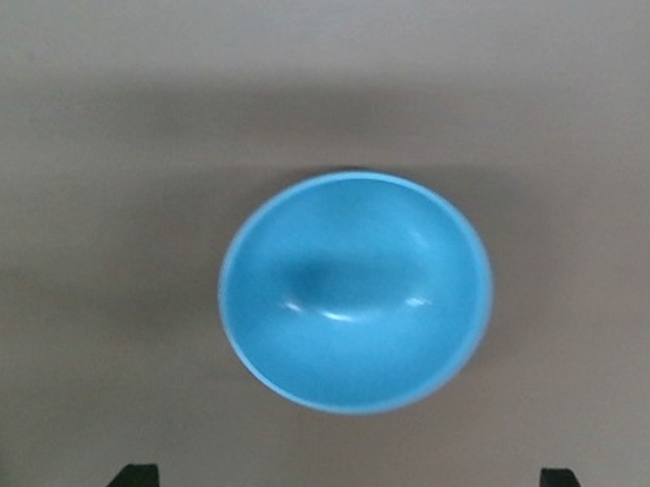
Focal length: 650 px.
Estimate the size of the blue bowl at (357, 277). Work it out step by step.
Physical span ≈ 13.7 cm
Opposite edges: (219, 293), (491, 293)
Apparent span = 491 − 219 = 272 px
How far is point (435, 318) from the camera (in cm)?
36.3
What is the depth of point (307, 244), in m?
0.353
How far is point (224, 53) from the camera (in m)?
0.328
